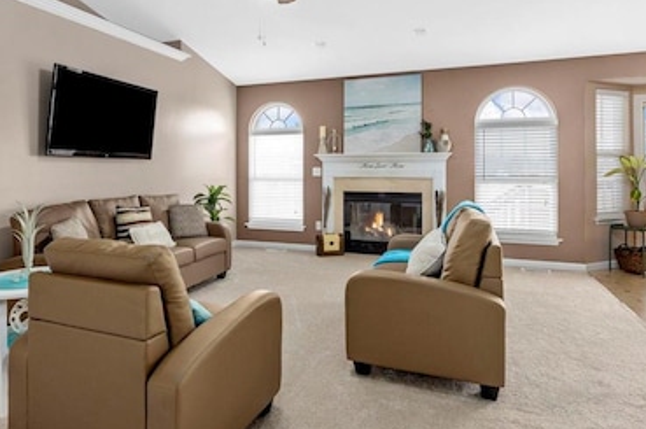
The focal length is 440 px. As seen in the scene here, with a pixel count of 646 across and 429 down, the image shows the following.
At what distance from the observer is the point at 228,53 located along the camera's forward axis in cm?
548

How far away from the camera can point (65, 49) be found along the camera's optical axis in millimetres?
3761

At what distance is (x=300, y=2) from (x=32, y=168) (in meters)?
3.00

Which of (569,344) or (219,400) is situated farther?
(569,344)

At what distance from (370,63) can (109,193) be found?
3598 millimetres

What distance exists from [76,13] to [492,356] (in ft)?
14.3

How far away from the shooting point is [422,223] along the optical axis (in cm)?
593

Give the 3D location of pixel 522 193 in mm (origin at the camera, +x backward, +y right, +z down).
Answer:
(-5674, 2489, -310)

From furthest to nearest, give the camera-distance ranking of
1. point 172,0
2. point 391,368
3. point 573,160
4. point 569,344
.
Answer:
point 573,160 > point 172,0 > point 569,344 > point 391,368

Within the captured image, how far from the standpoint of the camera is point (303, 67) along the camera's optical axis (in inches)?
229

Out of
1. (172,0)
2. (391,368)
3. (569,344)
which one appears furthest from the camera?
(172,0)

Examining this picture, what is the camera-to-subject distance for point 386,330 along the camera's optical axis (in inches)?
104

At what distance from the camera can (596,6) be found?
411cm

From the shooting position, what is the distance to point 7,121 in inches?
130

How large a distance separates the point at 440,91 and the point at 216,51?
303 centimetres

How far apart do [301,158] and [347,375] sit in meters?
4.21

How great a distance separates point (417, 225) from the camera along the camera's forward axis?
19.7 ft

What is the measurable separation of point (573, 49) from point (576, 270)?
2.58 meters

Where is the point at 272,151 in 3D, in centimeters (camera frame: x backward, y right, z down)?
(-668, -81, -102)

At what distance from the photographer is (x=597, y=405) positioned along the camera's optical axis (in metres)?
2.51

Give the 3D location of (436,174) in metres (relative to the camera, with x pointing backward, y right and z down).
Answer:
(-5.79, 1.47, -0.57)

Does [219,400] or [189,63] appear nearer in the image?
[219,400]

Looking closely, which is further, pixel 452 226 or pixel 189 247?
pixel 189 247
